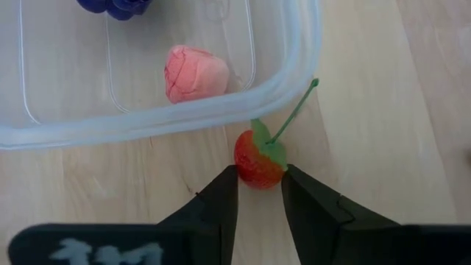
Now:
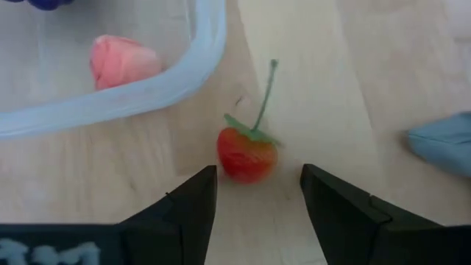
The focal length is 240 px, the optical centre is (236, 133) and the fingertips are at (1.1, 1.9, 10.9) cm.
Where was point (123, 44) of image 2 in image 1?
[197, 54]
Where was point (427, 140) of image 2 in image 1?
out of view
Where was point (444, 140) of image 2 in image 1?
out of view
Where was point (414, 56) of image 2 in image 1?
out of view
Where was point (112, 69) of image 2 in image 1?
[187, 78]
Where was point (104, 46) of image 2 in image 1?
[180, 54]
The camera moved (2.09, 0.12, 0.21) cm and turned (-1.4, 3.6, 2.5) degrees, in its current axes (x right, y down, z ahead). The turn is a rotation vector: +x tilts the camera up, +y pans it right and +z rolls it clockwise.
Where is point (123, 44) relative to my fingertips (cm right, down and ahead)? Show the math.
Match in image 1: (197, 54)
Lens distortion: small
With the camera's turn undone = (197, 54) rotated by (1.4, -3.6, -2.5) degrees = (177, 49)
Parallax in x = 177 - 123 = 54 px
Pixels from centre = 177 - 236 = -59 px
Depth = (focal length * move right - pixels from centre * move ahead) / parallax = (240 * 2.09 - (-59) * 0.21) / 54 = (501.6 - (-12.39)) / 54 = 513.99 / 54 = 9.5 cm
Right of the camera = (x - centre x) * depth / focal length = (123 - 236) * 9.5 / 240 = -4.5 cm
Down from the camera = (y - centre y) * depth / focal length = (44 - 133) * 9.5 / 240 = -3.5 cm
From the fingertips = (right, down, depth) - fingertips = (-4.5, -3.5, 9.5) - (1.1, 1.9, 10.9) = (-5.6, -5.4, -1.4) cm
Would the fingertips close on that exact spot? no
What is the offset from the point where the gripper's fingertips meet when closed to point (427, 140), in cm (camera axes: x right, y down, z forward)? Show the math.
Match in image 1: out of view, so can't triangulate
Estimated depth ~ 9.8 cm
Right of the camera = (x - centre x) * depth / focal length = (427 - 236) * 9.8 / 240 = 7.8 cm
Down from the camera = (y - centre y) * depth / focal length = (140 - 133) * 9.8 / 240 = 0.3 cm
From the fingertips = (right, down, depth) - fingertips = (7.8, 0.3, 9.8) - (1.1, 1.9, 10.9) = (6.7, -1.6, -1.1) cm
Would the fingertips close on that exact spot? no
